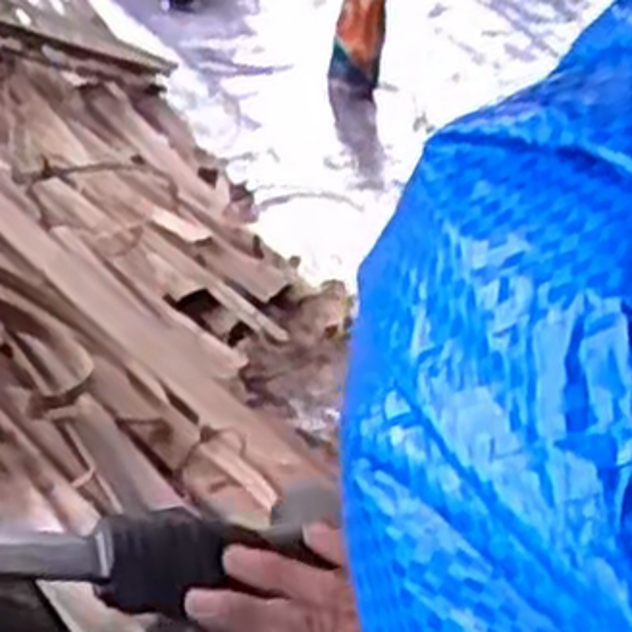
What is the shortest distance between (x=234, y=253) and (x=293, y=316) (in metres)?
0.079

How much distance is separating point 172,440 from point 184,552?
184 mm

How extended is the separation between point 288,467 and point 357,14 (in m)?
0.678

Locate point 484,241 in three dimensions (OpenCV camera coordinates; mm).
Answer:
(24, -10, 204)

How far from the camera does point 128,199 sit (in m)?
1.081

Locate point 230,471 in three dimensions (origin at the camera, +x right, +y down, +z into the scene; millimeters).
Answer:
(-45, 81, 744)

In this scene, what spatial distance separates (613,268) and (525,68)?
1.366 metres

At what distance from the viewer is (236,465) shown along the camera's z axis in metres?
0.747

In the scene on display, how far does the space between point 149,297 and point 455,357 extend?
30.59 inches

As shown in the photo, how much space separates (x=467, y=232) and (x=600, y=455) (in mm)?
47

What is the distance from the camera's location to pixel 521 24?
1612 millimetres

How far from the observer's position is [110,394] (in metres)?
0.755

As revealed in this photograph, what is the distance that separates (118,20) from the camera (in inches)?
57.37

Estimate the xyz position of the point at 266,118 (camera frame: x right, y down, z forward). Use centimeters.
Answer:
(-4.4, -17.3, 129.1)

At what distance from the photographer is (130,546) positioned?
1.865 ft

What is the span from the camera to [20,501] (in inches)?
25.28

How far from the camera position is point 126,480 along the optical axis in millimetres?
705

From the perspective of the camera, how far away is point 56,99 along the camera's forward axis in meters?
1.255
